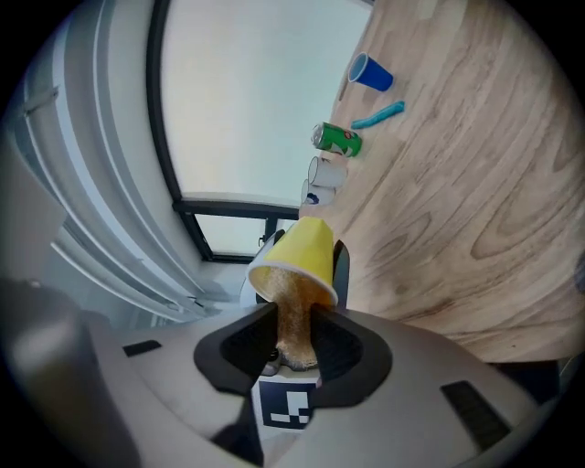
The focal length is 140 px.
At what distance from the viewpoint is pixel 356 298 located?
0.286 meters

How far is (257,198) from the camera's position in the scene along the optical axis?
1.124 m

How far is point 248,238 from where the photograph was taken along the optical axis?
4.882ft

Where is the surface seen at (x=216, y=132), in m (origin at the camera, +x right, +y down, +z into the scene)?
(-0.486, -0.650, 0.679)

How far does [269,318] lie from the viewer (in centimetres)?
9.2

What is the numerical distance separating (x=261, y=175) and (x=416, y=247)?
101.1 centimetres

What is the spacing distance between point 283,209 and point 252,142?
0.571m

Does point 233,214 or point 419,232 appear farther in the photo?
point 233,214

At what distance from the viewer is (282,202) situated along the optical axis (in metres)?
1.170

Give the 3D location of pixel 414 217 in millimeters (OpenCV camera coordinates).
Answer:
(180, -28, 167)

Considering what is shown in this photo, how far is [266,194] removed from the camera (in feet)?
3.608

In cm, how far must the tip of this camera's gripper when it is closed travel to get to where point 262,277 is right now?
2.7

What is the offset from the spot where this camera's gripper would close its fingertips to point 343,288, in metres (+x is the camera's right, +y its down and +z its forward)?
(0.054, -0.003, 0.016)

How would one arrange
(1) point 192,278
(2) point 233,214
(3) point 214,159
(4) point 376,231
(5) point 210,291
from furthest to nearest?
(5) point 210,291, (1) point 192,278, (2) point 233,214, (3) point 214,159, (4) point 376,231

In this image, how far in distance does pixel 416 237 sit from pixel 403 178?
9.9 centimetres

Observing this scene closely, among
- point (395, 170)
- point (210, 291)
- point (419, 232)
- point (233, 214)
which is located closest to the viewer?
point (419, 232)

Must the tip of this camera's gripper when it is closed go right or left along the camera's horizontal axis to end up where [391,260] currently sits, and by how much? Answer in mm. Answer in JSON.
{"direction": "right", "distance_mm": 175}

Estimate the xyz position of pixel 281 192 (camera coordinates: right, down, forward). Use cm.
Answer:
(-9.6, -35.3, 109.5)

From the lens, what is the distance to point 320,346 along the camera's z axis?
87mm

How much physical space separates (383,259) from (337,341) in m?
0.207

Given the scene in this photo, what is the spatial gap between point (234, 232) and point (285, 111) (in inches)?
46.10

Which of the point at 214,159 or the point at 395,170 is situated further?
the point at 214,159

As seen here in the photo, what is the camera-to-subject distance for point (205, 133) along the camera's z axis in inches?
26.51

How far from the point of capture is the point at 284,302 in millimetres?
104

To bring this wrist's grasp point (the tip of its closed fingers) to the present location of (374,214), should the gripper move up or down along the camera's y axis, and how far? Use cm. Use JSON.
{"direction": "up", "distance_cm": 9.6}

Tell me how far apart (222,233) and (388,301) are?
59.58 inches

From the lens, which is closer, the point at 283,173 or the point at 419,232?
the point at 419,232
